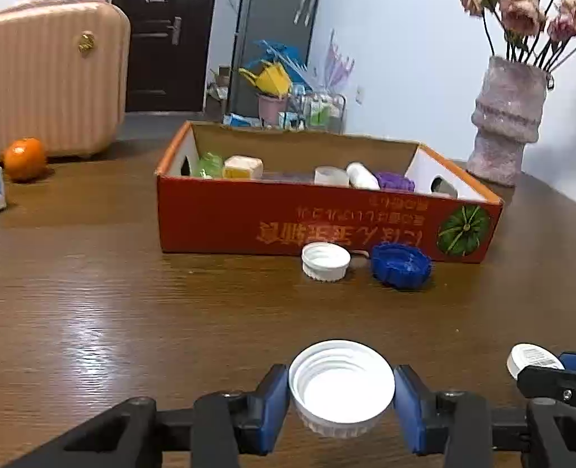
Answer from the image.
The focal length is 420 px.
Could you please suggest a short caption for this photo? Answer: Gripper at a tabletop with a box
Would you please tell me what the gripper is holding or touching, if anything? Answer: The gripper appears to have a round white lid between its jaws.
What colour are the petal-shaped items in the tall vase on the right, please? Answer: Dusty pink
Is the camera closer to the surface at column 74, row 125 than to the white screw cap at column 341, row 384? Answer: No.
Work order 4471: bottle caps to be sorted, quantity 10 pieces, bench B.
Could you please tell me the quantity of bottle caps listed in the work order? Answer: 10 pieces
